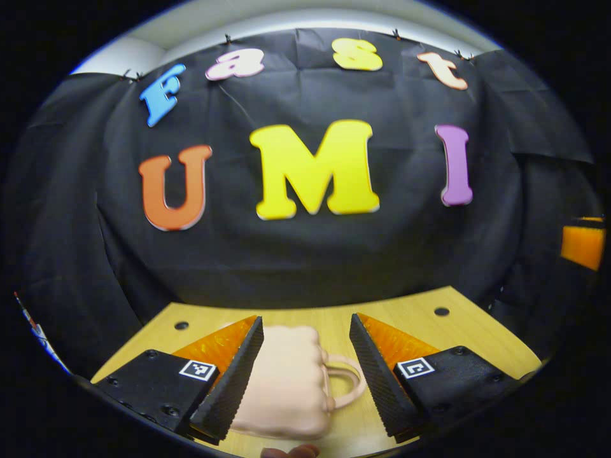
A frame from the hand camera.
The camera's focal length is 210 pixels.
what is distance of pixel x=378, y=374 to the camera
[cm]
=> about 6.5 centimeters
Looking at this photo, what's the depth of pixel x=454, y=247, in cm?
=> about 53.2 centimeters
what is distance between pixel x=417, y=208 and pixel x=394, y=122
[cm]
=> about 29.7 centimeters
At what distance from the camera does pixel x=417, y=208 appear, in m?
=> about 0.513 meters
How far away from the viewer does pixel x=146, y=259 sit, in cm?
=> about 55.6 centimeters
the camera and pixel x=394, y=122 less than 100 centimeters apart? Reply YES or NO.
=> YES
